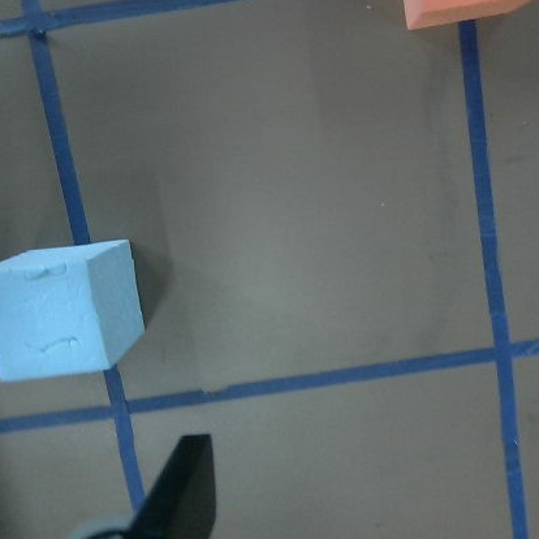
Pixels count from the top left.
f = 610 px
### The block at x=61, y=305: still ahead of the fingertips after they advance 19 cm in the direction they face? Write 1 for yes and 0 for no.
0

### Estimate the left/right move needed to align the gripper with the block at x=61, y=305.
It's 16 cm left.

